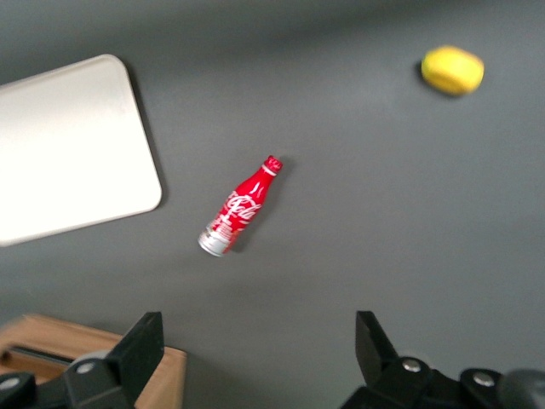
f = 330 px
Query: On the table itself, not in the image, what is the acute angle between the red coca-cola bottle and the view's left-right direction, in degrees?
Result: 53
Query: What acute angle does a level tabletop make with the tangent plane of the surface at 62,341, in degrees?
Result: 88
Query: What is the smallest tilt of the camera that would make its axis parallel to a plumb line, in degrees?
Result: 13
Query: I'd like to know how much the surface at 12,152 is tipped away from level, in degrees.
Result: 0
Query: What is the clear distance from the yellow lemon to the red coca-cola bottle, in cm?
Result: 24.4
